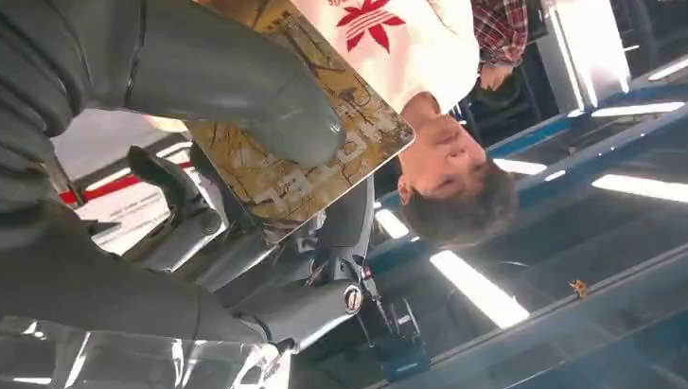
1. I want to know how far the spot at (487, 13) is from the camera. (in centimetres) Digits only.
221.6
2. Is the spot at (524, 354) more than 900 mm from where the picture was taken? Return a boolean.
True
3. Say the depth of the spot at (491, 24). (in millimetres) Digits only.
2230
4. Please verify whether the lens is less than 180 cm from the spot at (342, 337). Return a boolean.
False
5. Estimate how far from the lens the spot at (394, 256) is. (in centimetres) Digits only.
403.8
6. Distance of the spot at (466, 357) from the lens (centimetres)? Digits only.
229.4
